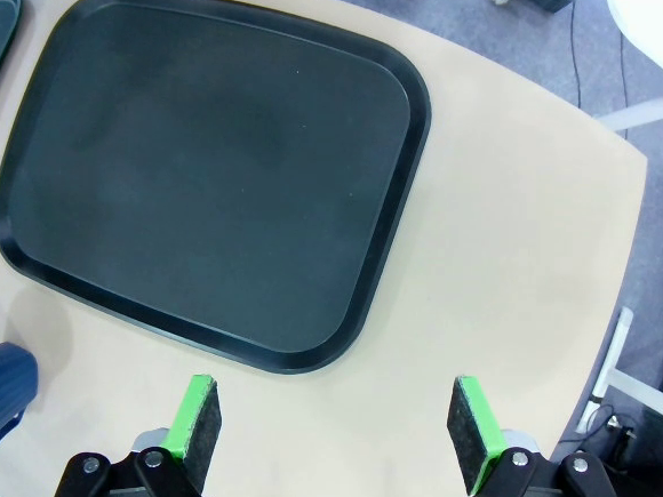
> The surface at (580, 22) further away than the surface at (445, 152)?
yes
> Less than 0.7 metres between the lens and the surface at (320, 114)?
yes
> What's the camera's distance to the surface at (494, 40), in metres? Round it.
1.2
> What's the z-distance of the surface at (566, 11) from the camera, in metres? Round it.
1.2
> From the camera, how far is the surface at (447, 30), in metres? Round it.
1.2
